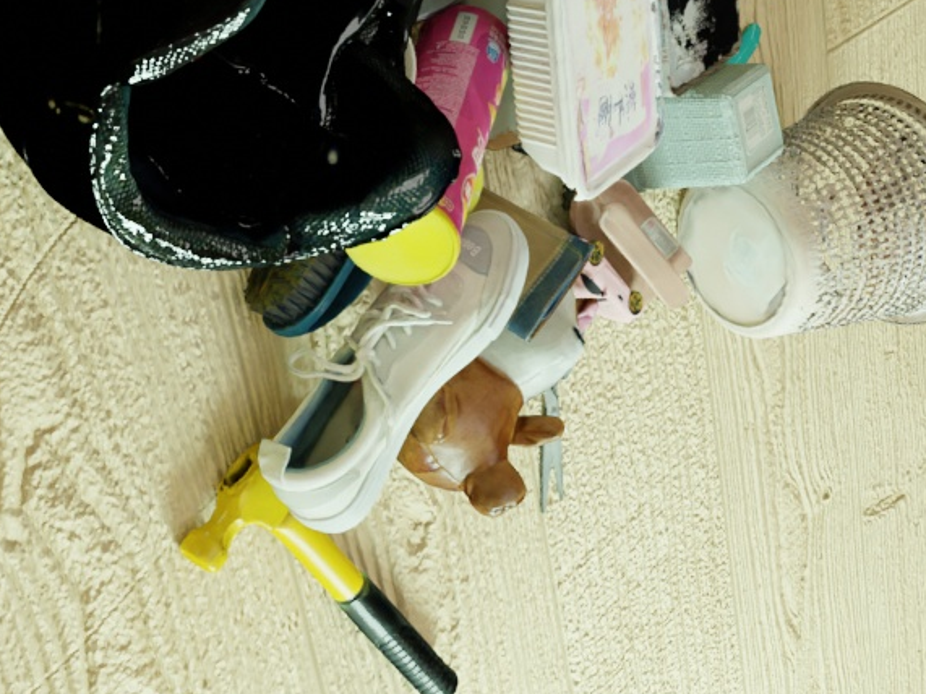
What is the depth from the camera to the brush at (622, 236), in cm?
118.8
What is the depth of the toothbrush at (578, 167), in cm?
118.7
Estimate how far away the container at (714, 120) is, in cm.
119.9
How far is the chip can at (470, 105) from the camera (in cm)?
95.5
